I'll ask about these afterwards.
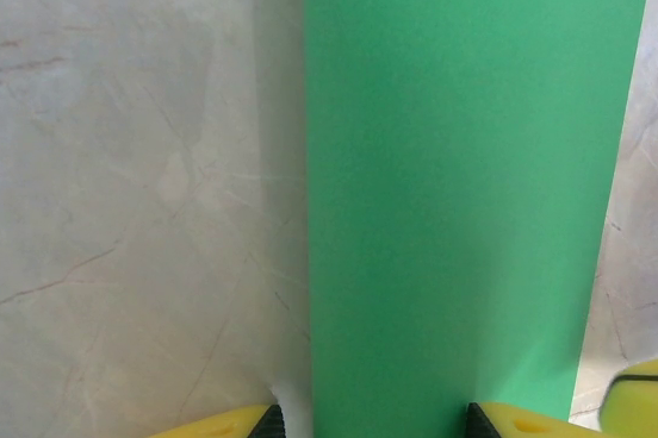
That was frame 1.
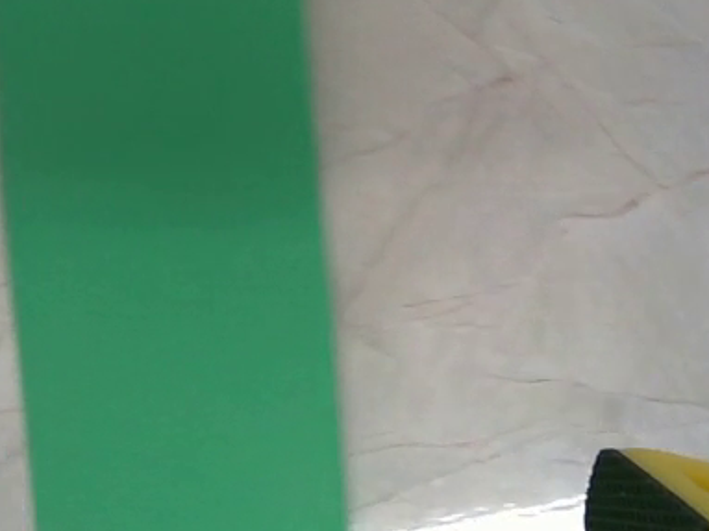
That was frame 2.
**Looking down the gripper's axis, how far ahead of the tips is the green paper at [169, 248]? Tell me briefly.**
Around 4.8 in forward.

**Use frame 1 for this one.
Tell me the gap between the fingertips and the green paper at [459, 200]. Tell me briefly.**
Looks like 1.9 in.

